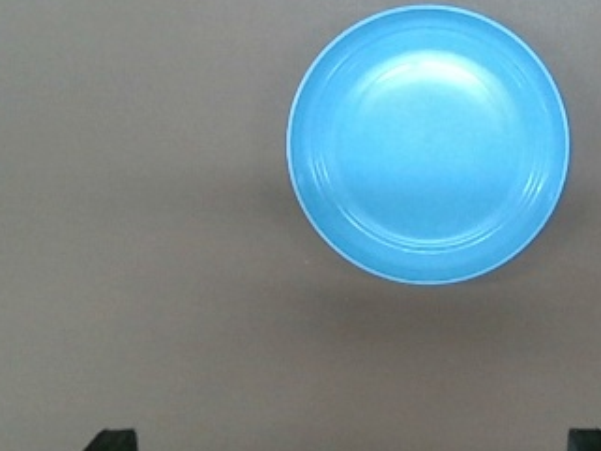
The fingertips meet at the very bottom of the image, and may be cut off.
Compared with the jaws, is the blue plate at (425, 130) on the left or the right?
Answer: Right
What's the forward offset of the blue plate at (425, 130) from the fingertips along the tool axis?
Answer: 37.0 centimeters
